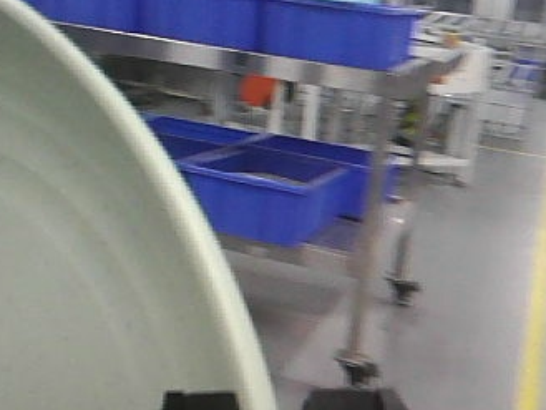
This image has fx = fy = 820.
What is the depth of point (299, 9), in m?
1.601
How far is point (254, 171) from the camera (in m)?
1.910
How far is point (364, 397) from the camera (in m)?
0.106
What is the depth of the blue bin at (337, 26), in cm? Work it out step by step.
True size ≈ 11.3 cm
Endpoints: (334, 64), (340, 4)
Size in the image = sqrt((340 - 334)^2 + (64 - 4)^2) = 60 px
Depth = focal length * true size / size in the image = 820 * 11.3 / 60 = 154.4 cm
